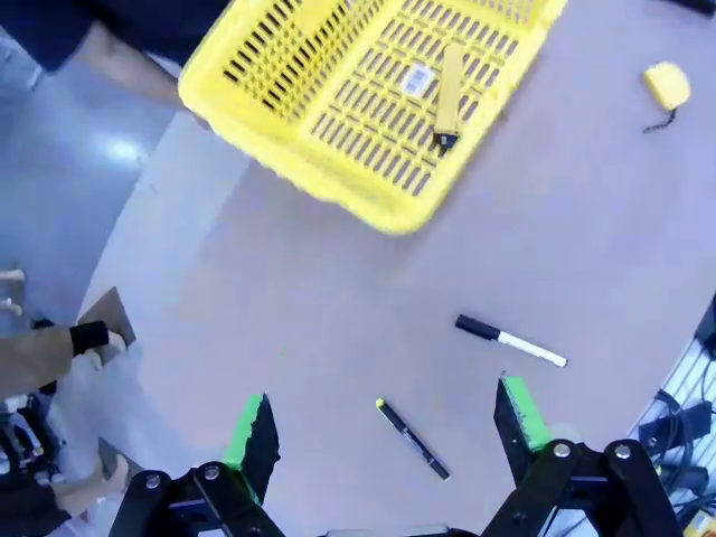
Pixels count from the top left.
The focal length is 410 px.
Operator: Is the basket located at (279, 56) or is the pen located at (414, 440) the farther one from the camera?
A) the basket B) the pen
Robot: B
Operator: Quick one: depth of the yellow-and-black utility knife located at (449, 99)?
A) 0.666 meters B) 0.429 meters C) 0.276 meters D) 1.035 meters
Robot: B
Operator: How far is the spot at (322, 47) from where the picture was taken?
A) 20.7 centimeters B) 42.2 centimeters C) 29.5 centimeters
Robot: B
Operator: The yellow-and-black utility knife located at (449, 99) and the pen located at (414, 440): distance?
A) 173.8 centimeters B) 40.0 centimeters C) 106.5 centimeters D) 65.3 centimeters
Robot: B
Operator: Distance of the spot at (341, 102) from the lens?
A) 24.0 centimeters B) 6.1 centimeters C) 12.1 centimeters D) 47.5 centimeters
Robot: D
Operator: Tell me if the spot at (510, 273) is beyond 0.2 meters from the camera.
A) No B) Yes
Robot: B
